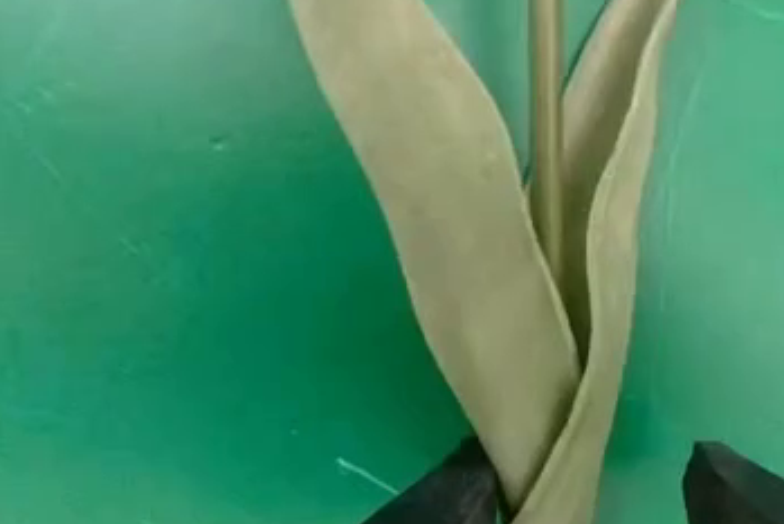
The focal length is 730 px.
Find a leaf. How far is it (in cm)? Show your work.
Location: (403, 91)
Opposite edges: (389, 221), (517, 168)
Size in pixels = sqrt((517 - 389)^2 + (221 - 168)^2) = 139 px
Real size: about 1.8 cm
Depth = focal length * real size / size in pixels = 730 * 1.8 / 139 = 9.5 cm
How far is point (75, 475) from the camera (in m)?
0.09
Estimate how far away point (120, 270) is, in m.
0.09
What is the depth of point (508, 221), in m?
0.10
